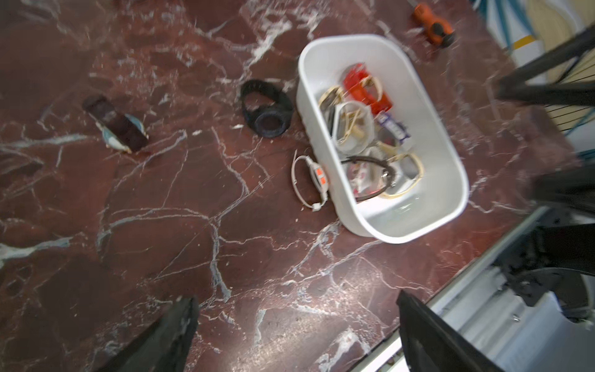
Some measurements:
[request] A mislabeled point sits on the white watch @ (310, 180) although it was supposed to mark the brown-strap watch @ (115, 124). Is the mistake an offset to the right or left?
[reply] Right
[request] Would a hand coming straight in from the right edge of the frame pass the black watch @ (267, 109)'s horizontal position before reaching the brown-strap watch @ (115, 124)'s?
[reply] Yes
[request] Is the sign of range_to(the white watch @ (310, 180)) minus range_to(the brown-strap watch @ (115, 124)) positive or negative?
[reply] Positive
